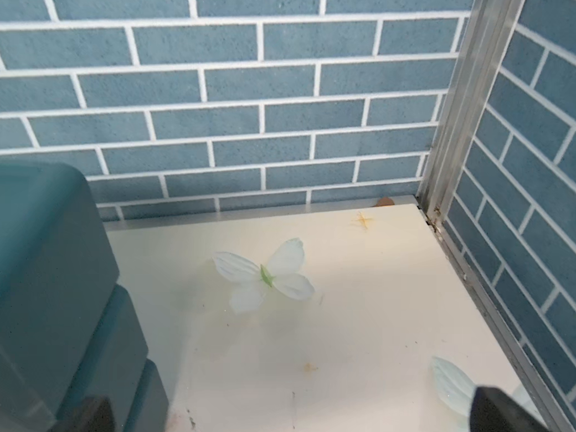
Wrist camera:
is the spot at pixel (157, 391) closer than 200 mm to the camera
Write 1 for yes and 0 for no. 0
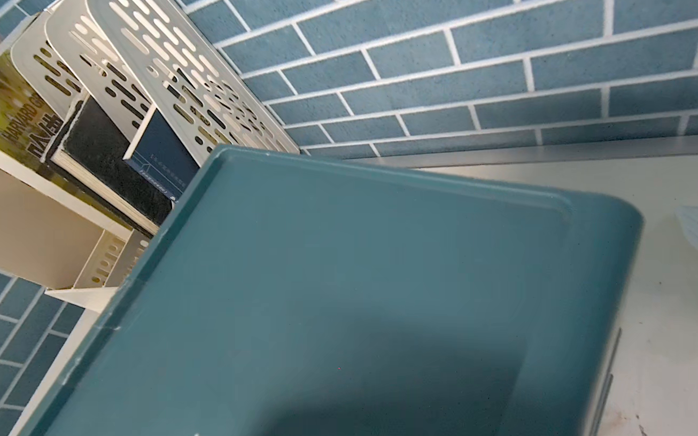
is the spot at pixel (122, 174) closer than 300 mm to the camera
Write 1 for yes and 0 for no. 0
